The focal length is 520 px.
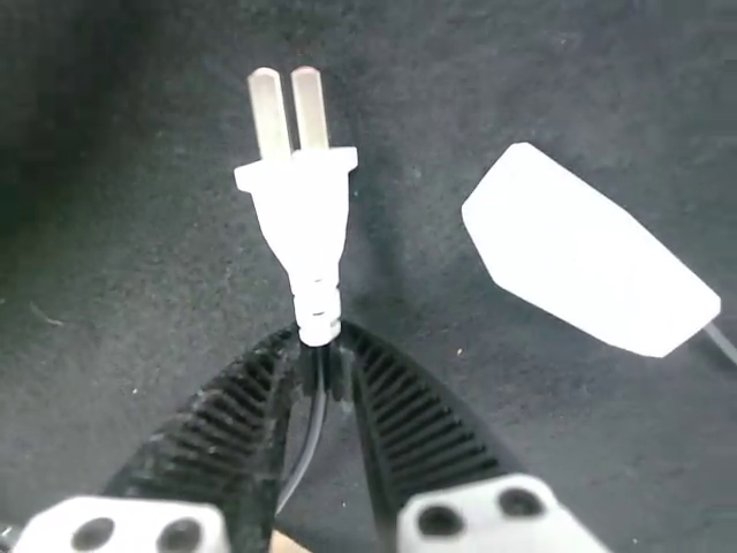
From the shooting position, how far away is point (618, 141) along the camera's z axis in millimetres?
110

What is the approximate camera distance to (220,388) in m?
0.102

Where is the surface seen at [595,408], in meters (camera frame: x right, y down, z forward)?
(0.067, 0.040, 0.151)

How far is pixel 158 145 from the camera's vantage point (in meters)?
0.116

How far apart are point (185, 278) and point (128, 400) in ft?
0.170

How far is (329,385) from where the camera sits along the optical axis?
0.410ft

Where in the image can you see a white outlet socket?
(587,278)

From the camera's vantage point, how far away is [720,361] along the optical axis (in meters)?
0.139

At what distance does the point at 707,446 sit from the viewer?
156 mm

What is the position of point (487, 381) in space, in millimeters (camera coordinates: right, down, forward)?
(35, 32, 148)

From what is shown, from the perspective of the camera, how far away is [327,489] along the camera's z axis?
7.01 inches

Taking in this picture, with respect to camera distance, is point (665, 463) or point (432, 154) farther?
point (665, 463)

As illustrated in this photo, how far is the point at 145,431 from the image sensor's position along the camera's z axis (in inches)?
6.56

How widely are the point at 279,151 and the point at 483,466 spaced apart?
67 millimetres

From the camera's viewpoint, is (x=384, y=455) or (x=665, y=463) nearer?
(x=384, y=455)

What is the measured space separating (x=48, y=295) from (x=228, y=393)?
71 mm

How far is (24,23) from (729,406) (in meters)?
0.197

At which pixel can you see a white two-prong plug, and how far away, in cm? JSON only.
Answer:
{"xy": [297, 190], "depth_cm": 10.2}

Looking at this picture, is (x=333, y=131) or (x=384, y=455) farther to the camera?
(x=333, y=131)
